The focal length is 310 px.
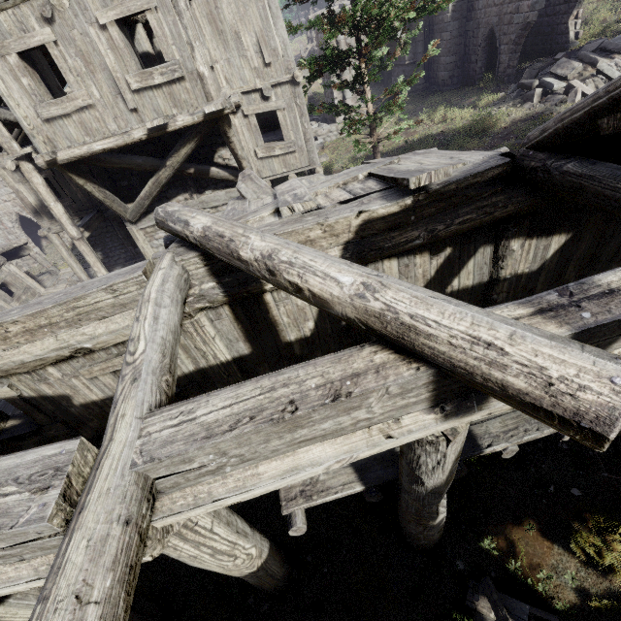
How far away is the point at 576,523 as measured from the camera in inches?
175

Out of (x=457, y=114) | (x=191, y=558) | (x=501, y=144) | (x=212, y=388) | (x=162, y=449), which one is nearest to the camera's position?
(x=162, y=449)

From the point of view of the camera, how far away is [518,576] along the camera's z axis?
4227 millimetres

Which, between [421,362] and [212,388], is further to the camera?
[212,388]

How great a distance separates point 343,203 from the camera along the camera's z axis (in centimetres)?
443

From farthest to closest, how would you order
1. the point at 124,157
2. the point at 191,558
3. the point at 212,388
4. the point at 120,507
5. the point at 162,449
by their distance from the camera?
the point at 124,157
the point at 212,388
the point at 191,558
the point at 162,449
the point at 120,507

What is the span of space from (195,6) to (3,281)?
1606 cm

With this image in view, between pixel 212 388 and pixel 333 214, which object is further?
pixel 212 388

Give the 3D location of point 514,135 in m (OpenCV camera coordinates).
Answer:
(8.43, -7.23, 12.82)

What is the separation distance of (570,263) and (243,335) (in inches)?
216

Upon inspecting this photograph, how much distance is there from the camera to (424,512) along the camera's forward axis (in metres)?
3.58

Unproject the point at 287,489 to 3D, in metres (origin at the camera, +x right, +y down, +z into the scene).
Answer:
(-0.32, 2.55, 4.42)

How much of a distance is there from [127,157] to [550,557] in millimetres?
12592

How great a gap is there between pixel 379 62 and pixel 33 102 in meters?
11.6

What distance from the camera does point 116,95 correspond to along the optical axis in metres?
7.57

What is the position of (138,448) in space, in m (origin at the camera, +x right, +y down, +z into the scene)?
(-1.08, 0.87, 1.94)

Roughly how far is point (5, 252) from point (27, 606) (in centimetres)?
1926

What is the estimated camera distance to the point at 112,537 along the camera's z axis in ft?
5.24

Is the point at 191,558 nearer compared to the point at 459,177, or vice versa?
the point at 191,558

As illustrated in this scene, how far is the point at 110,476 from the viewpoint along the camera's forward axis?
179 cm

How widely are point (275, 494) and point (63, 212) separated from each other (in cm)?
1187

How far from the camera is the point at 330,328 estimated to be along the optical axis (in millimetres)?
5141

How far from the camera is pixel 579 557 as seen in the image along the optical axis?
4234mm
